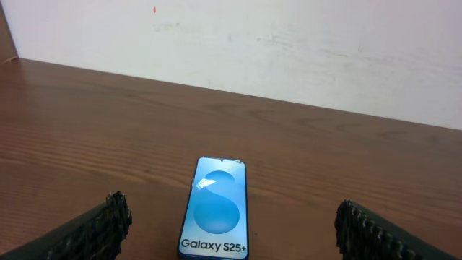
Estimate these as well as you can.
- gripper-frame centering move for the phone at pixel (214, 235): Left: 0.8 inches; down: 5.7 inches.
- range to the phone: 10.1 inches.
